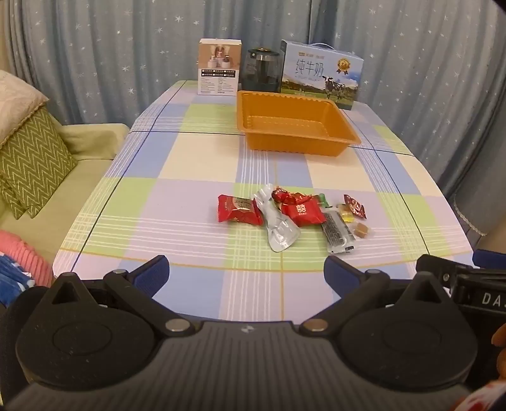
From what you can see on screen, is the beige product box at 218,54 up or down from the orange plastic basket at 274,121? Return JSON. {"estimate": "up"}
Is the red snack at 234,209 too wide for the fingers, given they open to 3 inches? Return JSON. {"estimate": false}
camera frame: the location of the white snack at 283,231 relative to the red snack at 234,209, as left/right, up/down, forward/back distances? In inches, please. A rough figure will do. Positive means right and up and forward. Return JSON. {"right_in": 3, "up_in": -1, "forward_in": 0}
Seen from the camera, does the orange plastic basket at 274,121 have to move closer or farther to get over to the red snack at 234,209? Return JSON. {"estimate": "closer"}
If someone slid the blue pure-milk carton at 315,70 over to the white snack at 283,231, would it travel up or down in the frame? Return JSON. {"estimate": "down"}
Someone wants to drag the blue pure-milk carton at 315,70 to the beige product box at 218,54. Do they drag it right or left in the picture? Return JSON. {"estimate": "left"}
Imagine the robot picked up the beige product box at 218,54 and placed it at the white snack at 283,231. Would it have moved the object closer to the camera or farther from the camera? Return JSON. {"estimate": "closer"}
